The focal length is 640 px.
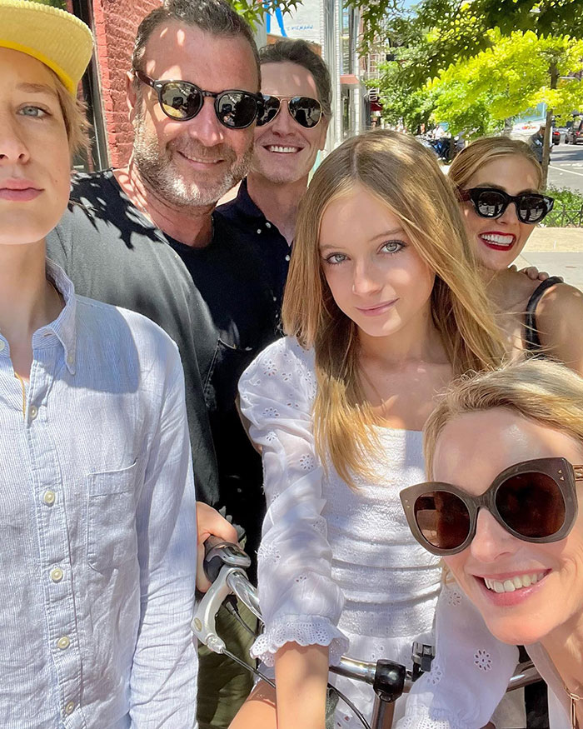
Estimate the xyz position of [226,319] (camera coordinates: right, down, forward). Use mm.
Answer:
(-226, -157, 2256)

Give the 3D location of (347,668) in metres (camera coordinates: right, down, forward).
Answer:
(0.13, 0.68, 1.44)

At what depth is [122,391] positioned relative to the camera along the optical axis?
1367 millimetres

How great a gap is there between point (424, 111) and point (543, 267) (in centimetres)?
2437

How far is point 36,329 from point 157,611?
2.26 ft

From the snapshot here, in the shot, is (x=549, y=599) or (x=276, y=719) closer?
(x=549, y=599)

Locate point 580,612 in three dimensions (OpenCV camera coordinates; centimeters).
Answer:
(56, 48, 124)

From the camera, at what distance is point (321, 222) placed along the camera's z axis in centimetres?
188

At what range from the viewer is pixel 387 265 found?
1.82 meters

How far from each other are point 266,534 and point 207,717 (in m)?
1.09

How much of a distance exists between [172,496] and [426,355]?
3.14 ft

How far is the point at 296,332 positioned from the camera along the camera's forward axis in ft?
6.75

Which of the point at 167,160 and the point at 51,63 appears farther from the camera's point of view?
the point at 167,160

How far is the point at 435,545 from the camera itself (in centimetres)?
133

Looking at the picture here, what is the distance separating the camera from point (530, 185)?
8.49 feet

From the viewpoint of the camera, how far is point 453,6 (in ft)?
12.2

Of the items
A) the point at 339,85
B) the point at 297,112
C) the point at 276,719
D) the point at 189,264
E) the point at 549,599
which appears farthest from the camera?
the point at 339,85

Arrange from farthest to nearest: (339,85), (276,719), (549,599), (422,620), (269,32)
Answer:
(339,85)
(269,32)
(422,620)
(276,719)
(549,599)

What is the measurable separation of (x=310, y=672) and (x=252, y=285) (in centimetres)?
138

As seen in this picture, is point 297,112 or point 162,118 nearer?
point 162,118

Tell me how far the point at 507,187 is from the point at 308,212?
1.05 metres

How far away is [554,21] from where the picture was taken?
3018 mm

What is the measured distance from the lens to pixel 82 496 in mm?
1272
